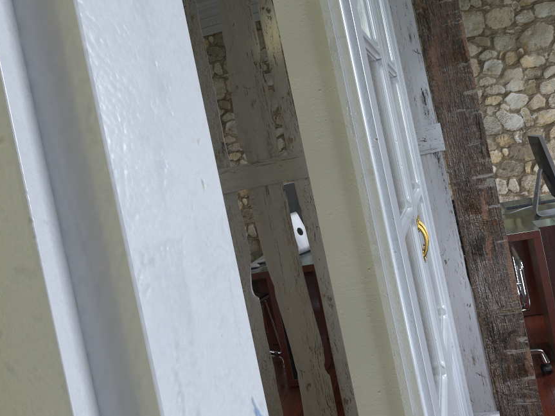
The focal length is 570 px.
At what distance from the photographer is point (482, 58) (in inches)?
194

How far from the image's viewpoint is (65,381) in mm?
202

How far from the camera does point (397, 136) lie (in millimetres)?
1507

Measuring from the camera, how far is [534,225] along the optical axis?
318 centimetres

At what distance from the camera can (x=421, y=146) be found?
241cm

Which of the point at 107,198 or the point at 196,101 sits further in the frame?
the point at 196,101

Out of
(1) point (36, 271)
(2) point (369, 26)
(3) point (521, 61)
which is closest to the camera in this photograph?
(1) point (36, 271)

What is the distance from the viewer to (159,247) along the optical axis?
0.22 meters

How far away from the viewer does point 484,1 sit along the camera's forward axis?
4.87 metres

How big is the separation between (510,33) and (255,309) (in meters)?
3.61

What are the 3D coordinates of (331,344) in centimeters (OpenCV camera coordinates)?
(25, 62, 266)

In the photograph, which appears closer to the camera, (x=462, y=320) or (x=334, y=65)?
(x=334, y=65)

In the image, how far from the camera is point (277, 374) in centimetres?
385

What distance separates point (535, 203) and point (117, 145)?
3.64 m

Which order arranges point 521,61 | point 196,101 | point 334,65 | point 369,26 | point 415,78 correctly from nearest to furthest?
point 196,101 → point 334,65 → point 369,26 → point 415,78 → point 521,61

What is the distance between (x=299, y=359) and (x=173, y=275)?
8.46 ft

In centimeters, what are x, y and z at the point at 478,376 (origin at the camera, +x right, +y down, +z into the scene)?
(86, 72, 249)

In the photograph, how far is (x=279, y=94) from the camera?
101 inches

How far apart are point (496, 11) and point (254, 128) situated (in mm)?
3294

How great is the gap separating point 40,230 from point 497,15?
17.5ft

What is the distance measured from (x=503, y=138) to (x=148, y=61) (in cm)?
520

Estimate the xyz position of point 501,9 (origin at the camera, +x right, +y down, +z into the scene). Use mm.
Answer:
(1955, -1733, 4836)

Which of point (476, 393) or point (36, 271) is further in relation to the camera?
point (476, 393)
